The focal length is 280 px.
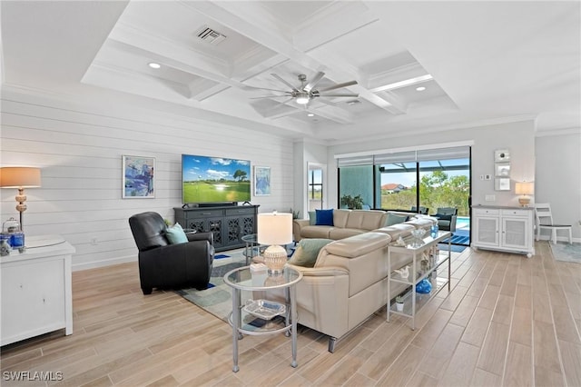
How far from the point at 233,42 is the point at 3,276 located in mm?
3178

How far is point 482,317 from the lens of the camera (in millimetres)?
2889

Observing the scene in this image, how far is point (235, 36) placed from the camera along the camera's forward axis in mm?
3301

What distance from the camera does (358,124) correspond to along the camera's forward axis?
6.61 meters

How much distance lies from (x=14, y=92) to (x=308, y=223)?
537cm

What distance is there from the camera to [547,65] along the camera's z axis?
133 inches

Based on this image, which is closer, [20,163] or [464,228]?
[20,163]

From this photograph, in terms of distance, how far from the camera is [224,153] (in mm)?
6285

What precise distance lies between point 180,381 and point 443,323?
2385 millimetres

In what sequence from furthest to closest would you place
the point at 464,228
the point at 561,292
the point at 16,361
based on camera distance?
the point at 464,228
the point at 561,292
the point at 16,361

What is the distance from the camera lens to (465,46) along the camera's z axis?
2.94 meters

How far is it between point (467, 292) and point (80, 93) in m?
6.03

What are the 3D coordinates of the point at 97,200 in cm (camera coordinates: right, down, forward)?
(-314, 11, 462)

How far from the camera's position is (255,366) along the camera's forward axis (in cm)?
210

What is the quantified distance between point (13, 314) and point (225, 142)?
15.1 feet

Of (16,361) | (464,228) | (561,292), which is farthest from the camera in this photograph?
(464,228)

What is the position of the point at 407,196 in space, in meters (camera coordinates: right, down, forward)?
(3.09, 0.08, 7.51)

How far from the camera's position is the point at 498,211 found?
18.6 ft

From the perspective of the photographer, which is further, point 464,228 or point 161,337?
point 464,228

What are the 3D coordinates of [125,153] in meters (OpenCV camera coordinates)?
(-2.85, -0.68, 4.90)

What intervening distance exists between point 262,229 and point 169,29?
2.49m

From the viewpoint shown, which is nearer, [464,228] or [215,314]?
[215,314]

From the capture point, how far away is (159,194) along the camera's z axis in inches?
209
